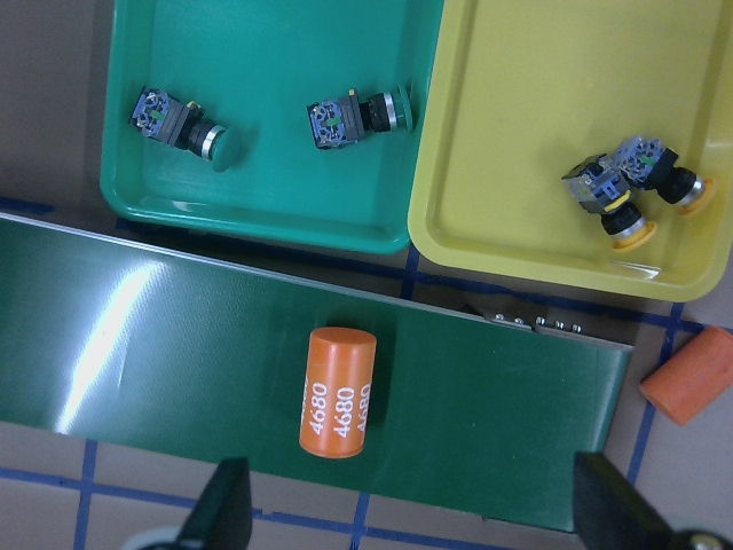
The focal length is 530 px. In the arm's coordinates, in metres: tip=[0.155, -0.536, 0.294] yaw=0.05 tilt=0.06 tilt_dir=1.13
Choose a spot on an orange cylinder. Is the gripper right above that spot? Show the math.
Orange cylinder: at (341, 352)
Spot straight below the gripper: (378, 336)
Offset right in the picture ≈ -0.025 m
Offset up in the picture ≈ -0.006 m
Picture right, in the arm's axes = (cos(yaw), sin(yaw)) = (cos(0.05), sin(0.05)) = (0.999, 0.050)
Picture up, in the arm's axes = (-sin(yaw), cos(yaw)) = (-0.050, 0.999)
Move = offset right × picture right + offset up × picture up = -0.025 × (0.999, 0.050) + (-0.006) × (-0.050, 0.999) = (-0.025, -0.007) m
Target = tip + move = (0.155, -0.536) + (-0.025, -0.007) = (0.130, -0.543) m
Length of the move = √((-0.025)² + (-0.007)²) = 0.026 m
Lined up (within 0.02 m)? 0.026 ≥ 0.02, so no
